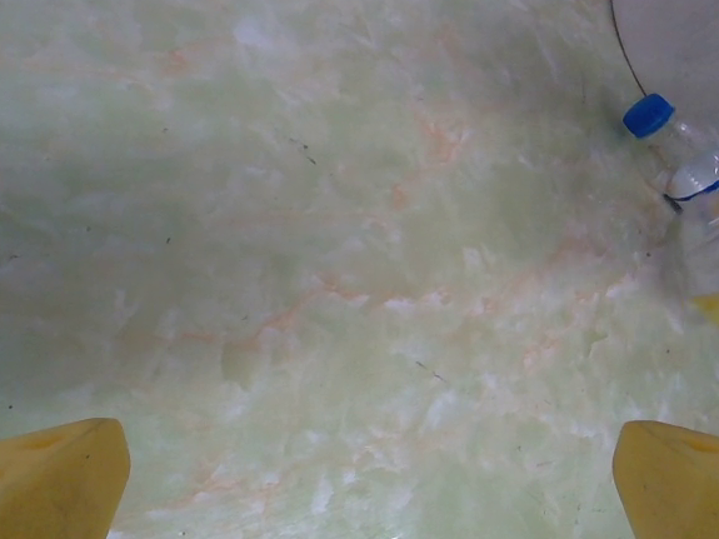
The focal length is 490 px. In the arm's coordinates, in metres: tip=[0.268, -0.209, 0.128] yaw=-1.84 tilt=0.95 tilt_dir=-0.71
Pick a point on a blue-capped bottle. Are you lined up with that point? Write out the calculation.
Blue-capped bottle: pixel (683, 151)
Where the gripper would land if lowered straight down: (219, 415)
Error right in the image ≈ 0.326 m
Error up in the image ≈ 0.200 m
Image right, in the arm's axes = (cos(yaw), sin(yaw)) = (cos(-1.84), sin(-1.84)) = (-0.266, -0.964)
Image up, in the arm's axes = (-sin(yaw), cos(yaw)) = (0.964, -0.266)
Move = error right × image right + error up × image up = 0.326 × (-0.266, -0.964) + 0.200 × (0.964, -0.266) = (0.106, -0.367) m
Target = tip + move = (0.268, -0.209) + (0.106, -0.367) = (0.374, -0.576) m
Distance to move = √(0.106² + (-0.367)²) = 0.382 m
Lined up (within 0.02 m)? 0.382 ≥ 0.02, so no
